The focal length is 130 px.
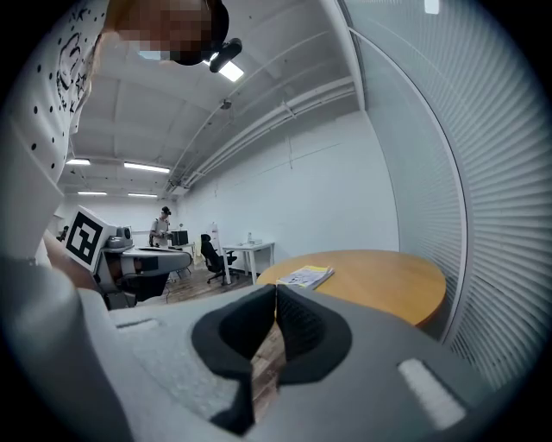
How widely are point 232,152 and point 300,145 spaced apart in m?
1.575

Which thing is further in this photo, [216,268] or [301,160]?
[216,268]

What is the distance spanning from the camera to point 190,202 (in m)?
5.093

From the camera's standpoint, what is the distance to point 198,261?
2.294 metres

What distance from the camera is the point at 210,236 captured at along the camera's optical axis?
358.0cm

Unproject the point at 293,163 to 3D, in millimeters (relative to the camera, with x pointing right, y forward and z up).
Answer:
(305, 2217, 1012)

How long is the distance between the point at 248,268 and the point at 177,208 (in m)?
6.362

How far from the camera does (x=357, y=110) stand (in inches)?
59.68

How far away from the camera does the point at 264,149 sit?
2.630m

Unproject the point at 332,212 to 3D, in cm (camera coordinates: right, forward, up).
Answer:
(83.0, 184.5, 10.6)

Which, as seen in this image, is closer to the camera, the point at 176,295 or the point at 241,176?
the point at 176,295

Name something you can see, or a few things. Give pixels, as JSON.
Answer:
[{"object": "person", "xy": [160, 226]}]

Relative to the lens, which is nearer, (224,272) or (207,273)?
(224,272)

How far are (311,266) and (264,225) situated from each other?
1.861 meters

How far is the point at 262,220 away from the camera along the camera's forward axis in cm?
263.4

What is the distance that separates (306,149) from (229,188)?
2202 mm

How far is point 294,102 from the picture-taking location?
152.1 cm

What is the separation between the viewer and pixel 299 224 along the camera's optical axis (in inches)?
84.86
